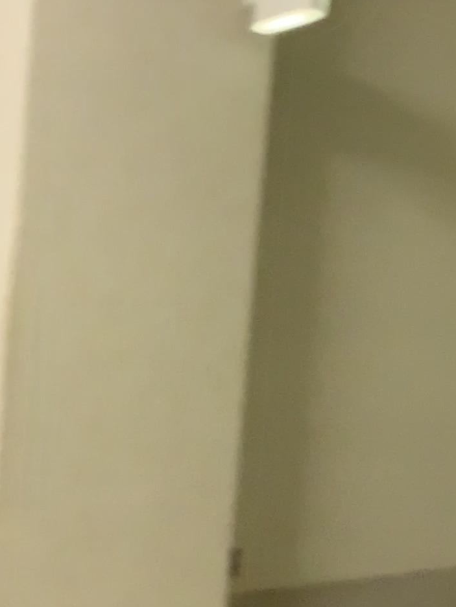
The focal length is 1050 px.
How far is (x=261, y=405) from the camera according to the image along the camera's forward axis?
3715mm

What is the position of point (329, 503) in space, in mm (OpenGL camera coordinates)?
(377, -745, -3894)

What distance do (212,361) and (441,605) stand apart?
5.47ft

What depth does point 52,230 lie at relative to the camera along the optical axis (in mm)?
2962

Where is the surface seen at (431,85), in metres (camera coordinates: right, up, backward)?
(0.77, 0.83, -3.95)

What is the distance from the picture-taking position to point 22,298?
2.92m

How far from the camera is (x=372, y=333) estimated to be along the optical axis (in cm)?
392

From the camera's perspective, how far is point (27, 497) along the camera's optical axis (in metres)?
2.99

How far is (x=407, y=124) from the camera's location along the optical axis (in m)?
3.91

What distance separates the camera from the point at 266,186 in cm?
364

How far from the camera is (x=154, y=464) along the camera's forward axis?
317 cm

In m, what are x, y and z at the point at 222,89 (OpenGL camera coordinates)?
(-0.02, 0.64, -3.17)

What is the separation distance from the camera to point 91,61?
9.72 ft
